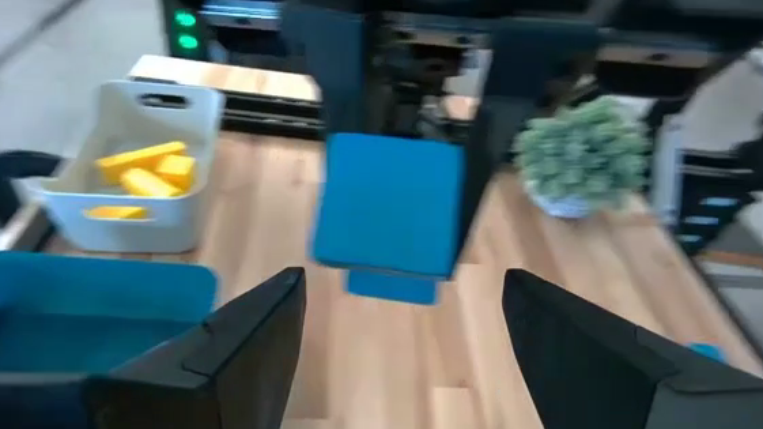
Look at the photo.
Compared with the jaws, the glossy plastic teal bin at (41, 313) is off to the left.
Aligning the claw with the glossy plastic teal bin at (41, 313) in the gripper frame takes 28.9 cm to the left and 14.8 cm down.
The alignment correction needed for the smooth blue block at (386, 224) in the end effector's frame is 0.6 cm to the left and 0.7 cm up.
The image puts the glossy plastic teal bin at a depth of 36.6 cm.
